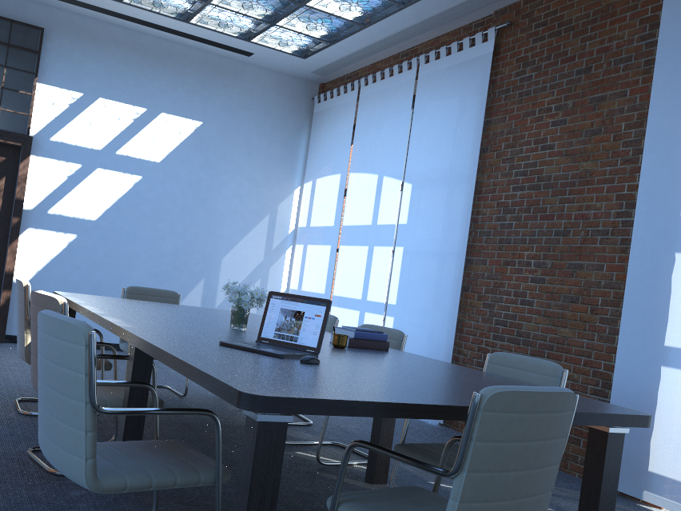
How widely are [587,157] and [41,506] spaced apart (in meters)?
4.54

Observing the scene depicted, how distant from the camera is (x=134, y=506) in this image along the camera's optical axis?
329cm

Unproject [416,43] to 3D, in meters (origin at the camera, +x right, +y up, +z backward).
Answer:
(0.85, 2.38, -8.07)

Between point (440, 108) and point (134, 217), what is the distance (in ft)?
13.5

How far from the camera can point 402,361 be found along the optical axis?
374 centimetres

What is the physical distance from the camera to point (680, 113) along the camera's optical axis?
4.86 meters

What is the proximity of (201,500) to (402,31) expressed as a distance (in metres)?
5.73

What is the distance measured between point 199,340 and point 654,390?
3.10 m

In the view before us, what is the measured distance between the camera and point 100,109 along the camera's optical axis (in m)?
8.73

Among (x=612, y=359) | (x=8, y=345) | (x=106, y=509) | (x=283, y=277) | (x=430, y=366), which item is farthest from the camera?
(x=283, y=277)

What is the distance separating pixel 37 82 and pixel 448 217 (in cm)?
512

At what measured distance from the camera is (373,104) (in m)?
8.56

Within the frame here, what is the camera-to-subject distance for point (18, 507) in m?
3.07

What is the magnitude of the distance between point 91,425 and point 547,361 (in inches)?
92.1

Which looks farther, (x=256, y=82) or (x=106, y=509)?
(x=256, y=82)

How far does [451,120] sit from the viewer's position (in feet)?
23.4

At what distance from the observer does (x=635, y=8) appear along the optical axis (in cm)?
543

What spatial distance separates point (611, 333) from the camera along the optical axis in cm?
516

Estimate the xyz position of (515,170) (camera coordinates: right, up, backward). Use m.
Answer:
(1.55, 0.75, -6.32)

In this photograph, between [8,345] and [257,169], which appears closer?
[8,345]

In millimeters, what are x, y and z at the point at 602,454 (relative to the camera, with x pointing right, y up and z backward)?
(1064, -809, -2859)

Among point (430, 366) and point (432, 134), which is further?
point (432, 134)

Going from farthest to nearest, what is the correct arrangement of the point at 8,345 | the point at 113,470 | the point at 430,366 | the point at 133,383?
the point at 8,345 > the point at 430,366 > the point at 133,383 > the point at 113,470
